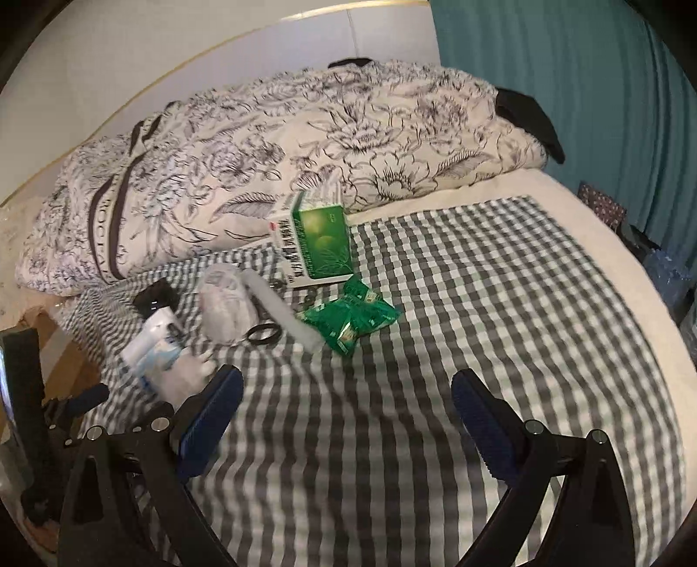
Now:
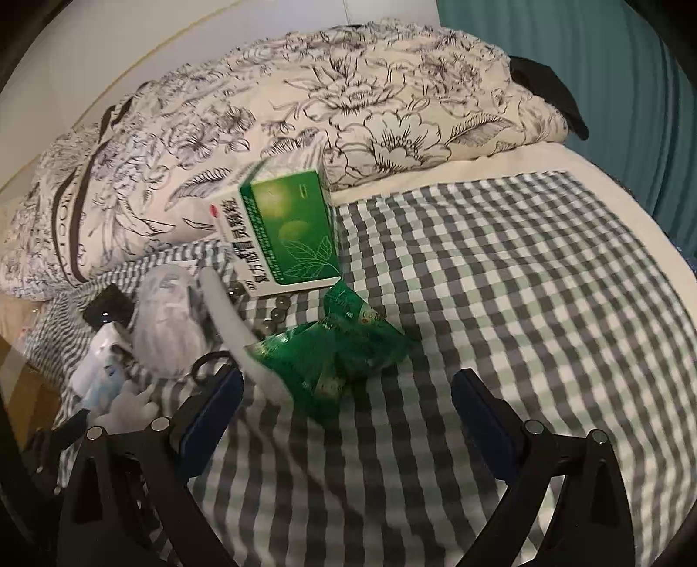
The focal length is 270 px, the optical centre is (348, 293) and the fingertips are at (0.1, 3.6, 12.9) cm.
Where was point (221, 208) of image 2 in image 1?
[277, 225]
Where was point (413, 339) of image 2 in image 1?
[400, 311]
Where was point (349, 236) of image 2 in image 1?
[358, 248]
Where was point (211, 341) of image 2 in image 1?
[258, 318]
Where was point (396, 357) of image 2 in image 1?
[389, 321]
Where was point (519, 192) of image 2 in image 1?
[484, 215]
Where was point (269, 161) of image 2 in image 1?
[306, 194]
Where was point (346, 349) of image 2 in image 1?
[357, 315]
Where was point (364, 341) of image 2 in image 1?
[369, 311]
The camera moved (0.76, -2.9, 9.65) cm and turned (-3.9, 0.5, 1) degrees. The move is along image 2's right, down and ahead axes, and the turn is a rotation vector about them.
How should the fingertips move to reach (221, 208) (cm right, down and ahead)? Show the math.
In image 1: (277, 225)
Lens distortion: too large to triangulate
Depth ≈ 15.3 cm
Right of the camera ≈ -8.2 cm
Down from the camera ≈ -5.4 cm
From the fingertips = (right, down, depth) - fingertips = (-8.2, -5.4, 15.3) - (0.1, 3.6, 12.9) = (-8.3, -9.0, 2.4) cm
Between the fingers? no
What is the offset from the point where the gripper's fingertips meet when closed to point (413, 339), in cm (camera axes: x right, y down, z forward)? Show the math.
In image 1: (400, 311)
Lens distortion: small
Without the rotation = (400, 311) rotated by (3.9, -0.5, -1) degrees = (398, 292)
Shift in y = 292 - 339 = -47 px
Pixels from centre = 292 - 293 = -1 px
Depth = (focal length · move down - pixels from centre · move ahead) / shift = (270 · (-2.9) - (-1) · 9.65) / (-47) = (-783 - (-9.65)) / (-47) = -773.35 / (-47) = 16.5 cm
Right of the camera ≈ 4.1 cm
Down from the camera ≈ 2.9 cm
From the fingertips = (right, down, depth) - fingertips = (4.1, 2.9, 16.5) - (0.1, 3.6, 12.9) = (4.0, -0.7, 3.6) cm
Between the fingers? no
